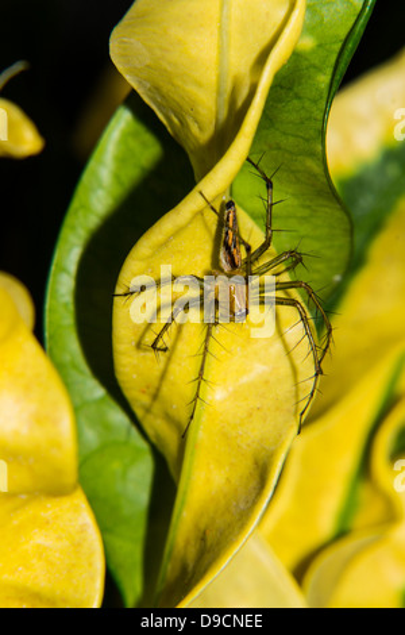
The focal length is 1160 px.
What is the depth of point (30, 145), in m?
0.092
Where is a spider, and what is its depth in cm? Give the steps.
Position in the image: (240, 288)
Opposite edges: (249, 158), (300, 428)
Apparent span = sqrt((300 - 249)^2 + (428 - 158)^2) = 275 px
Real span: about 2.3 cm
Distance from the camera = focal length * real span / apparent span = 1160 * 2.3 / 275 = 9.7 cm
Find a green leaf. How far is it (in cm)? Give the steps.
Position in the image: (87, 311)
Opposite edges: (127, 603), (131, 96)
Apparent span = sqrt((131 - 127)^2 + (603 - 96)^2) = 507 px
Real span: about 4.2 cm
Distance from the camera = focal length * real span / apparent span = 1160 * 4.2 / 507 = 9.6 cm
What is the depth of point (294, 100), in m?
0.088
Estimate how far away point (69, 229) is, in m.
0.096
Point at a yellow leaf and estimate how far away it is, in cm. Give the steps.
Position in the image: (230, 412)
Opposite edges: (184, 210), (224, 561)
Apparent span = sqrt((224 - 184)^2 + (561 - 210)^2) = 353 px
Real span: about 2.7 cm
Distance from the camera = focal length * real span / apparent span = 1160 * 2.7 / 353 = 8.9 cm
